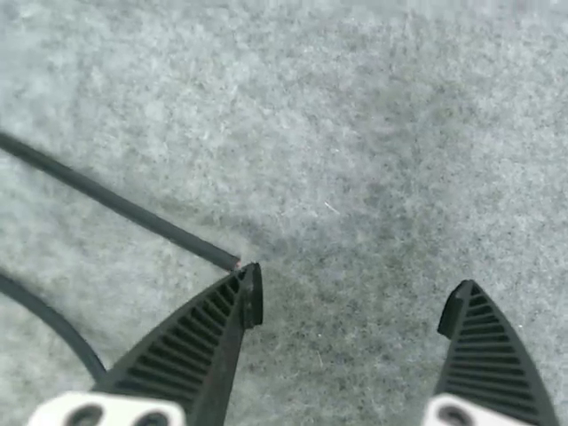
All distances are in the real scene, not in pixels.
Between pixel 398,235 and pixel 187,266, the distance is 0.083 metres.
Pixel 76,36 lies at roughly 0.152 metres from the camera.
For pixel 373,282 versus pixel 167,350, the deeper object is pixel 373,282.
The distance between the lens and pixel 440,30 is 0.178 metres.
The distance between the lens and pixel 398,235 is 0.161 metres.
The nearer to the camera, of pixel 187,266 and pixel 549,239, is pixel 187,266.
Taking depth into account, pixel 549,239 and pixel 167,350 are 0.164 metres apart.
